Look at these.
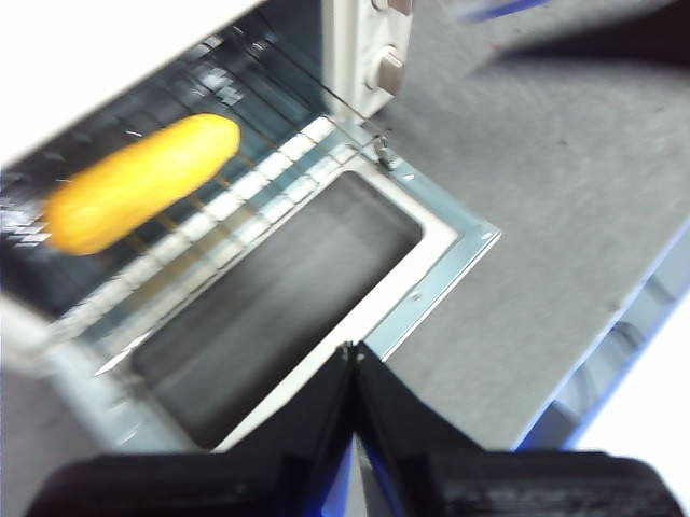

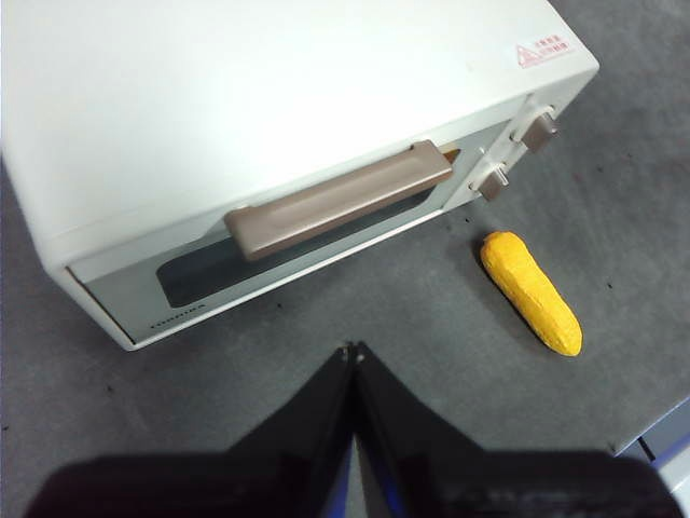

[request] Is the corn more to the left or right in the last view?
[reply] right
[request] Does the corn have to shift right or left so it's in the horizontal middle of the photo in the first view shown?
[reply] right
